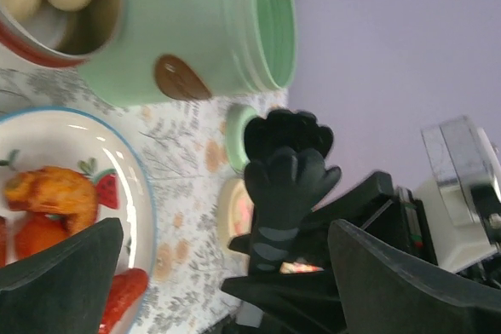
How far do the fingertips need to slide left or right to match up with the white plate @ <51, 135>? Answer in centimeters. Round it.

13 cm to the left

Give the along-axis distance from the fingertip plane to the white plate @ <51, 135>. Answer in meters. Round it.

0.11 m

